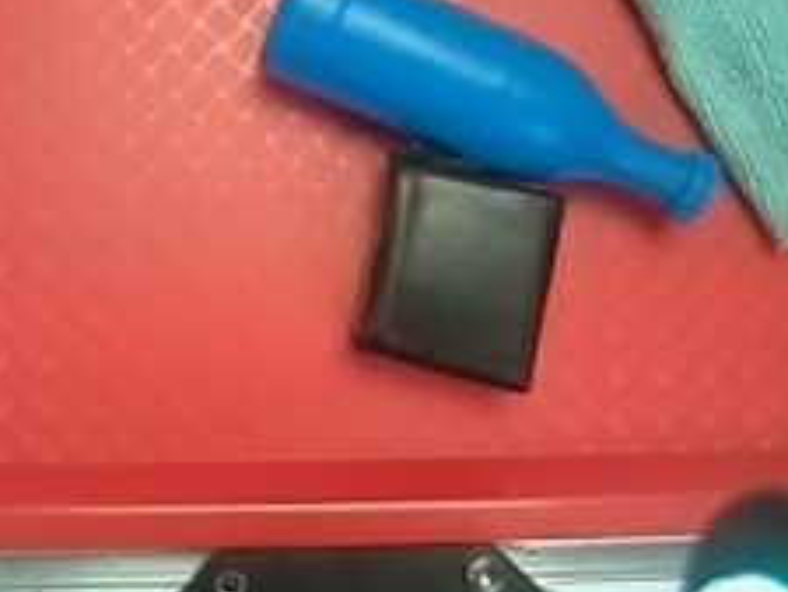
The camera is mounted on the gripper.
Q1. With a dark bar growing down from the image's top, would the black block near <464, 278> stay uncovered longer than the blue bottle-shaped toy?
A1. yes

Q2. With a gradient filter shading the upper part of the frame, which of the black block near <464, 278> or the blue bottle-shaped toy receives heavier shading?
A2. the blue bottle-shaped toy

